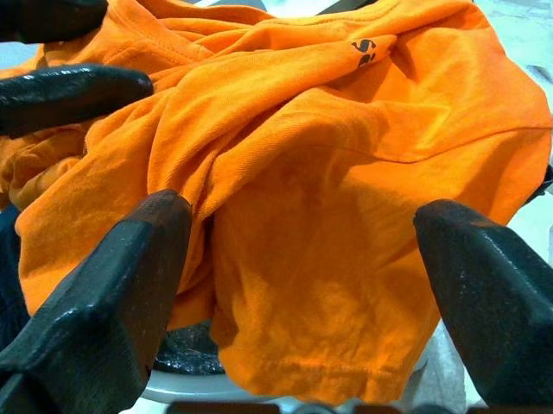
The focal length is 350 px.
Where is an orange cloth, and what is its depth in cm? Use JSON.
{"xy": [306, 133], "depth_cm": 11.9}
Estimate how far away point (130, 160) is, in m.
0.130
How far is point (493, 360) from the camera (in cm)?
6.8
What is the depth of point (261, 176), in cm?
12.9
